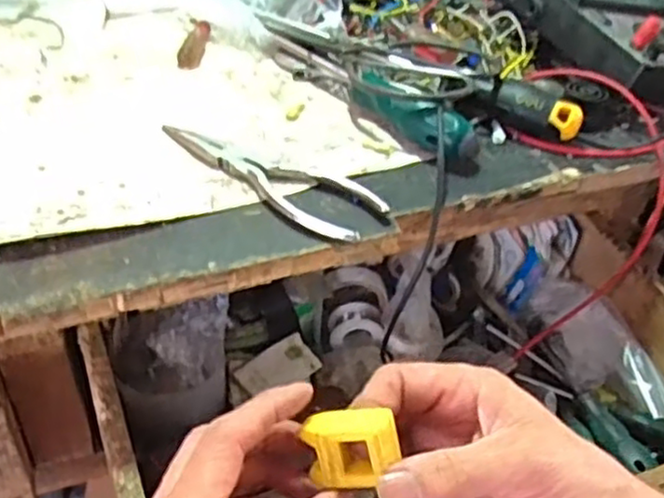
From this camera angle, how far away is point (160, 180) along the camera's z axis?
41.7 cm

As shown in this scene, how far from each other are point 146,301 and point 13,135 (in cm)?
16.6

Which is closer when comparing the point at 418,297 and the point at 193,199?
the point at 193,199

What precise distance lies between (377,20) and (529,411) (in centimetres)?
37.3

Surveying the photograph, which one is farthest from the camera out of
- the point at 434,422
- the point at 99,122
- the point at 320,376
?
the point at 320,376

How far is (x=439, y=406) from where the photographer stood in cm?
34.1

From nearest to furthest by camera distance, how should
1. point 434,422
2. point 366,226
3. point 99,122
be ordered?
point 434,422 < point 366,226 < point 99,122

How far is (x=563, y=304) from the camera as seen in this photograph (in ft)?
1.876

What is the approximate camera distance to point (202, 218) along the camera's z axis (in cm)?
39.4

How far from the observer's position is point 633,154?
19.11 inches

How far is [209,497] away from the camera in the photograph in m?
0.272

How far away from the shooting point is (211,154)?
43.2 centimetres

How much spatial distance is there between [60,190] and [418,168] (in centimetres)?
21.8

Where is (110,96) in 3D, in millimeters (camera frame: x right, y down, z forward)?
(-153, -105, 483)

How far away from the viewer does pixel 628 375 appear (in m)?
0.510

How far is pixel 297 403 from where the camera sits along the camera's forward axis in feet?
1.025

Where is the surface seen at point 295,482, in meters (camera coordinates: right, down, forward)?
(-0.017, 0.109, 0.333)

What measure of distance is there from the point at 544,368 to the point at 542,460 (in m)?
0.244

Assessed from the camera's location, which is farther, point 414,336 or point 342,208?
point 414,336

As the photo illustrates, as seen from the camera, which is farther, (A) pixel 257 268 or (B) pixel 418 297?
(B) pixel 418 297

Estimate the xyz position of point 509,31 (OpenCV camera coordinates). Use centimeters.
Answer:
(14.1, -17.4, 57.6)

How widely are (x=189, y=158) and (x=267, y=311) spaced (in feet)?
0.479

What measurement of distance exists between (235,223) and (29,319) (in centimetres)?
11.9
